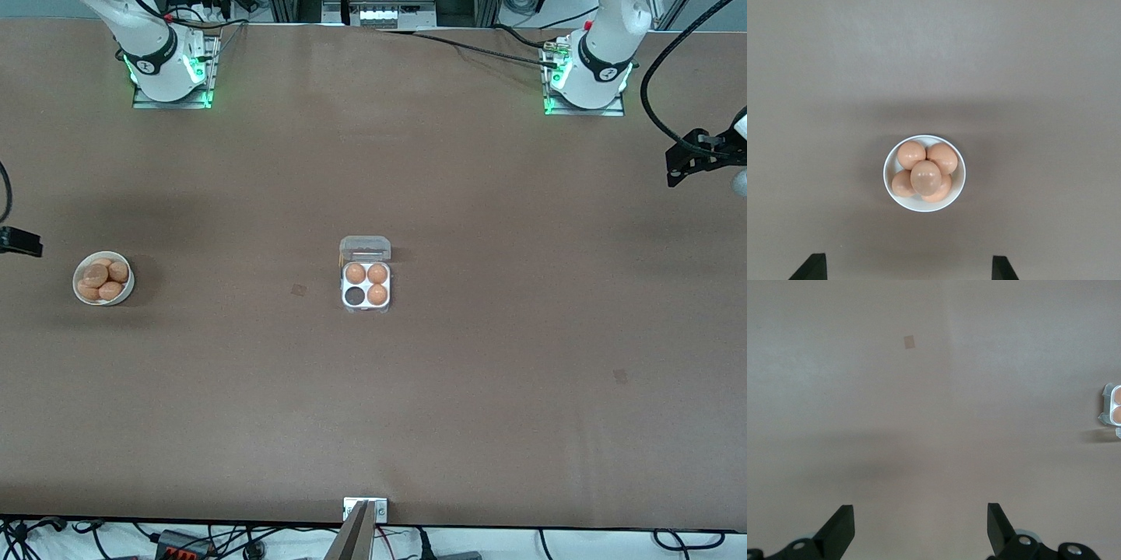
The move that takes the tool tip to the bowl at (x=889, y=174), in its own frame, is 0.047 m to the left, 0.007 m up and 0.258 m forward.
